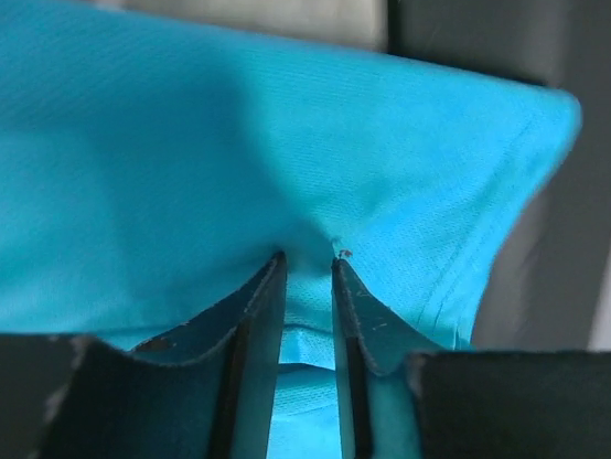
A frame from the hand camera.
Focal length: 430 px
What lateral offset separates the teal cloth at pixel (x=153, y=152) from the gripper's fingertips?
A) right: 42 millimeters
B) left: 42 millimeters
B
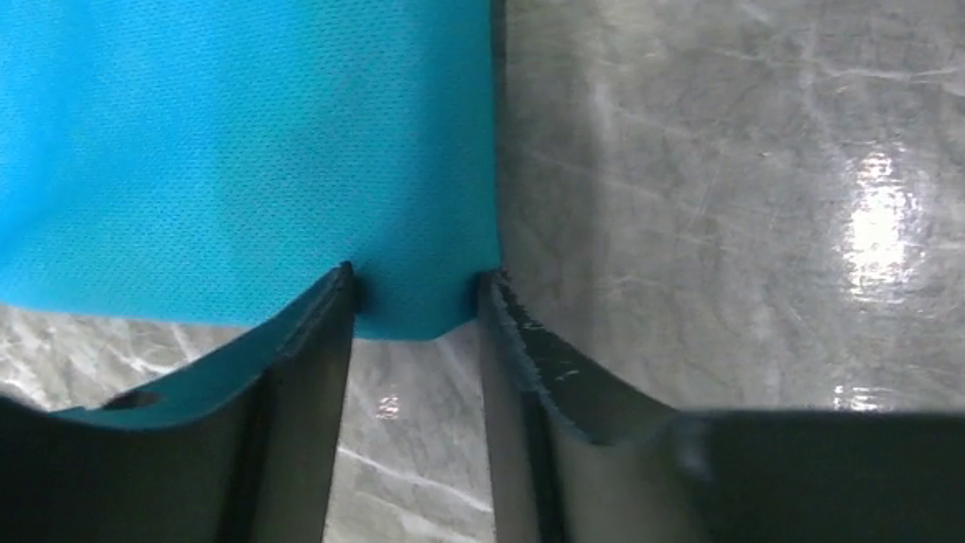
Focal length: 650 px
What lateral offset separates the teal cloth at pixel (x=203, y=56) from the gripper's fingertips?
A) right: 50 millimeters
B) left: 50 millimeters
B
